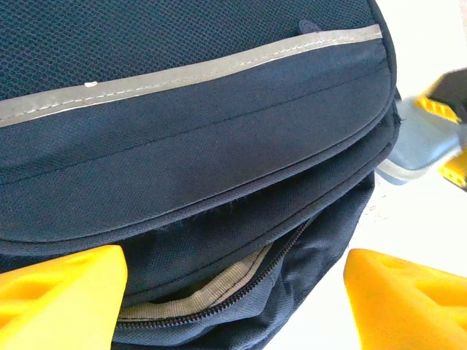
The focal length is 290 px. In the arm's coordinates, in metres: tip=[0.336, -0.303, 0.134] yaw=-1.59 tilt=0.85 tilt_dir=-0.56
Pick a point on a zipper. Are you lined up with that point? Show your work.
Zipper: pixel (190, 311)
Where the gripper would land if lowered straight down: (200, 254)
Error right in the image ≈ -0.006 m
Error up in the image ≈ -0.020 m
Image right, in the arm's axes = (cos(yaw), sin(yaw)) = (cos(-1.59), sin(-1.59)) = (-0.019, -1.000)
Image up, in the arm's axes = (-sin(yaw), cos(yaw)) = (1.000, -0.019)
Move = error right · image right + error up · image up = -0.006 · (-0.019, -1.000) + (-0.020) · (1.000, -0.019) = (-0.020, 0.006) m
New position = tip + move = (0.336, -0.303) + (-0.020, 0.006) = (0.316, -0.297) m
Distance to move = √((-0.020)² + 0.006²) = 0.021 m
Lined up (within 0.02 m)? 0.021 ≥ 0.02, so no
